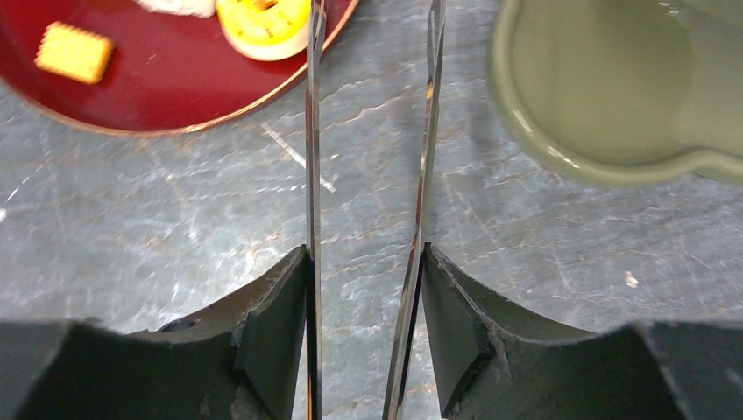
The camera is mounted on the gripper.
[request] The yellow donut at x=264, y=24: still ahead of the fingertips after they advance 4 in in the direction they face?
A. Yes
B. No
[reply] A.
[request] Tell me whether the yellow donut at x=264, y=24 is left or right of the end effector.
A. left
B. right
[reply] A.
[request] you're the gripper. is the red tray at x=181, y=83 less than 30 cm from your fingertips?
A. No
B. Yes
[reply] B.
